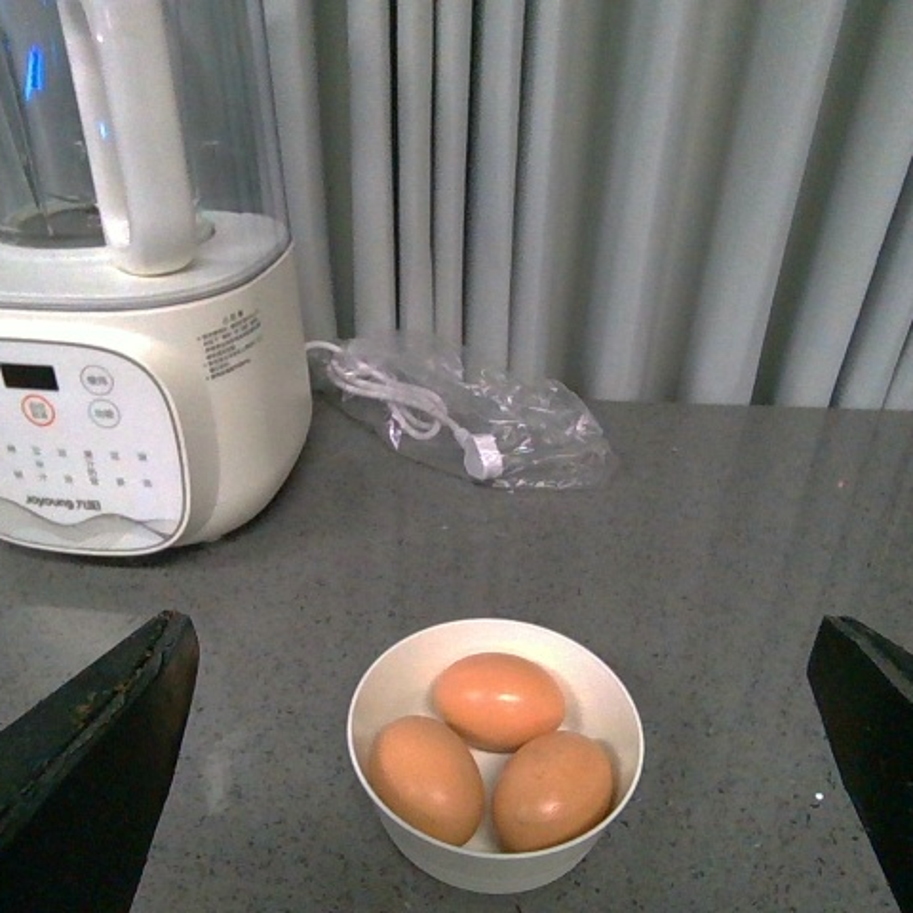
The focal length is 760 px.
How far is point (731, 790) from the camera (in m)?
0.331
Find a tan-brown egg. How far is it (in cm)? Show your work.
Pixel: (421, 771)
Endpoints: (373, 747), (484, 802)
Span in pixels = sqrt((484 - 373)^2 + (802 - 747)^2) = 124 px
Actual span: about 4.9 cm
Distance = focal length * actual span / span in pixels = 760 * 4.9 / 124 = 30.0 cm
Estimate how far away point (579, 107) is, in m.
0.559
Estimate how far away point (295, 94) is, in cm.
54.0
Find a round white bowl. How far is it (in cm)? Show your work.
Pixel: (396, 685)
Endpoints: (403, 852), (575, 641)
Span in pixels = sqrt((575 - 403)^2 + (852 - 641)^2) = 272 px
Actual span: about 11.7 cm
Distance = focal length * actual span / span in pixels = 760 * 11.7 / 272 = 32.7 cm
